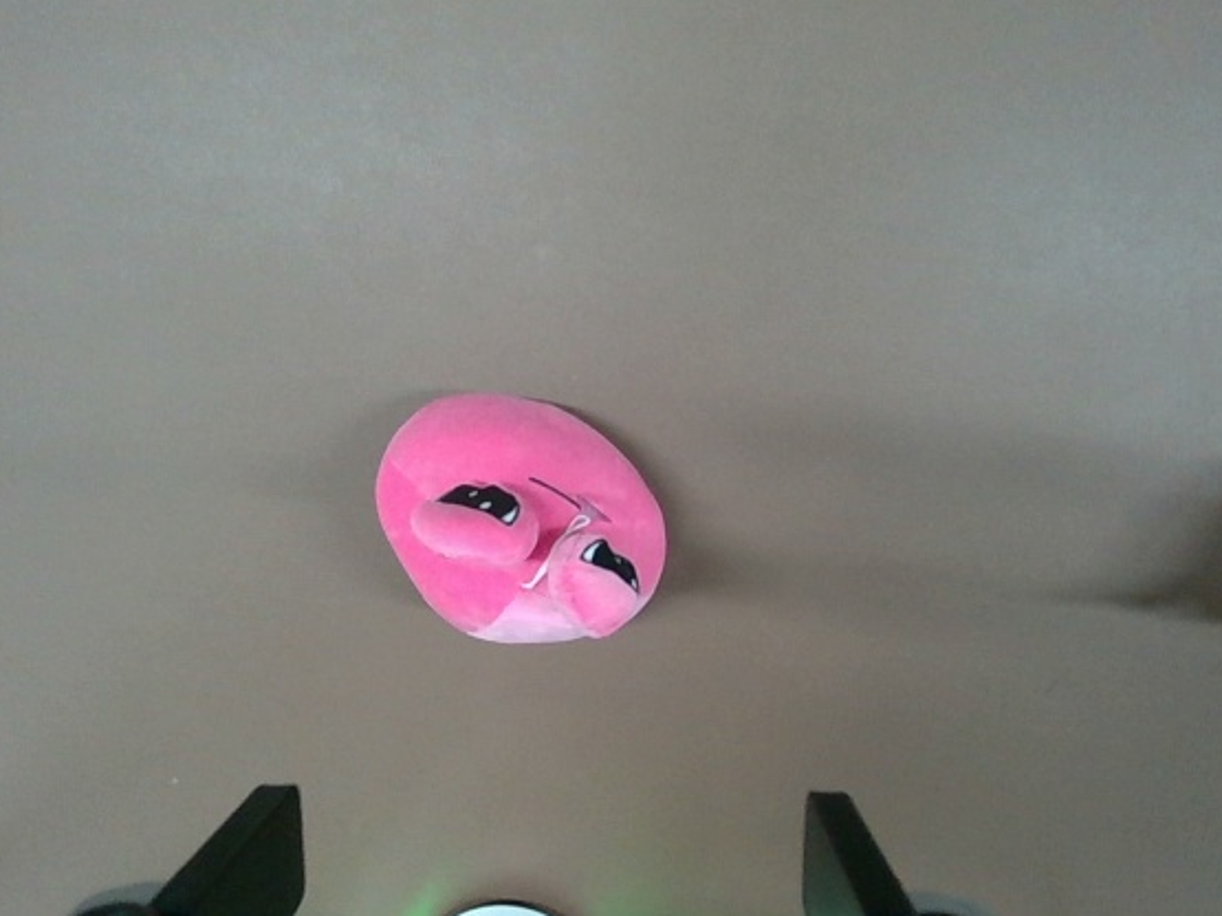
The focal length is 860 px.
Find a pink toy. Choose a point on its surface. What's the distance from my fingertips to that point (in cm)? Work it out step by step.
Where the fingertips would meet: at (554, 845), depth ≈ 16.4 cm
Pink toy: at (520, 522), depth ≈ 42.6 cm
Forward = object depth − fingertip depth = 42.6 − 16.4 = 26.2 cm
Right of the fingertips ≈ -3.3 cm
Down from the fingertips ≈ -6.2 cm
Straight-line distance = √(forward² + right² + down²) = √(26.2² + (-3.3)² + (-6.2)²) = 27.1 cm
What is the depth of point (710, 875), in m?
0.67
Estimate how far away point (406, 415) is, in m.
0.58
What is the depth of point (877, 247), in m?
0.54
